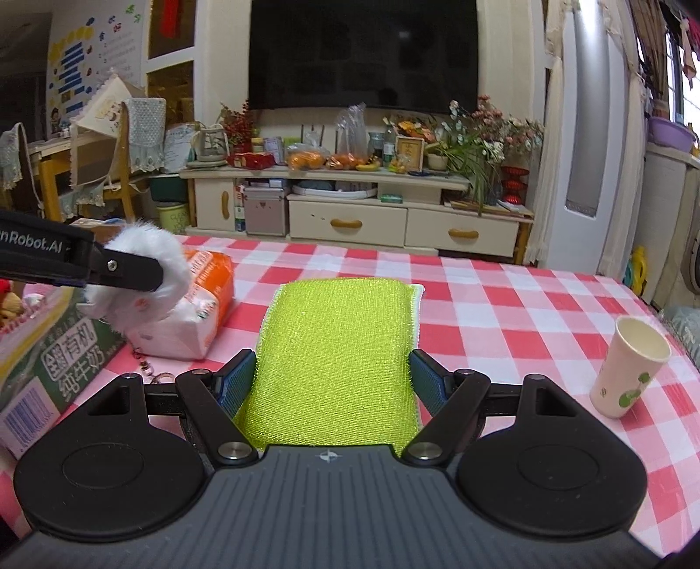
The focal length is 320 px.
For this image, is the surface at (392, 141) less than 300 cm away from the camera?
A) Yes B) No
A
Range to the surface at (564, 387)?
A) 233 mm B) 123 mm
A
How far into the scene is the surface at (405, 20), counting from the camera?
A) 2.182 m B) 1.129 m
B
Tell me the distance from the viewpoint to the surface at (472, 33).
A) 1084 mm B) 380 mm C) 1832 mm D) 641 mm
A
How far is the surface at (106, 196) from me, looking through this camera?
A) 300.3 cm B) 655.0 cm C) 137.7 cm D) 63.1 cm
C
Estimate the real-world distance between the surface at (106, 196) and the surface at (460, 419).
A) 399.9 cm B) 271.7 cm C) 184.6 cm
C
